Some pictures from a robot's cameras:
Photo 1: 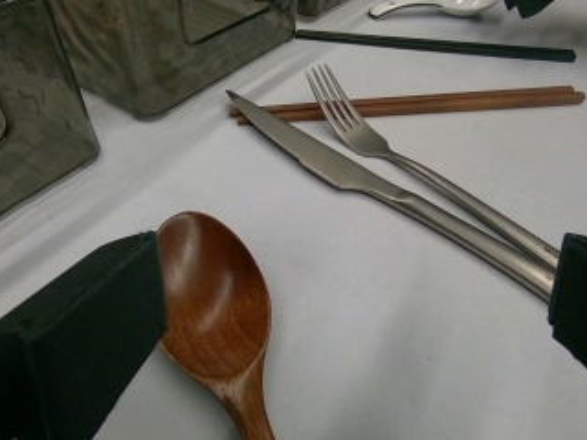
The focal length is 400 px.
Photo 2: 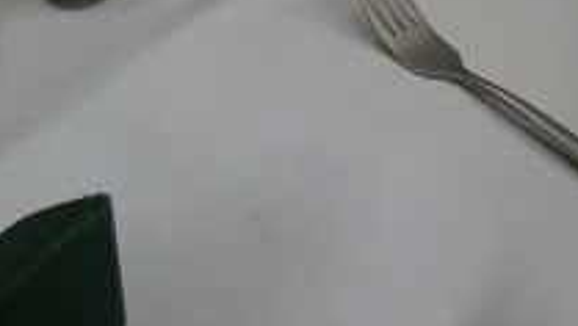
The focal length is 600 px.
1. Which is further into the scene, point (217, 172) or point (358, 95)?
point (358, 95)
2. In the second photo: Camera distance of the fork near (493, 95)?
19.8 centimeters
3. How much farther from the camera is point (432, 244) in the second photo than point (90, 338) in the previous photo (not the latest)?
9.7 centimeters
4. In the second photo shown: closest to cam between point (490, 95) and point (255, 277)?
point (255, 277)
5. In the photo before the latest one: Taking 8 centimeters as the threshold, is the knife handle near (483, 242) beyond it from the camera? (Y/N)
Y
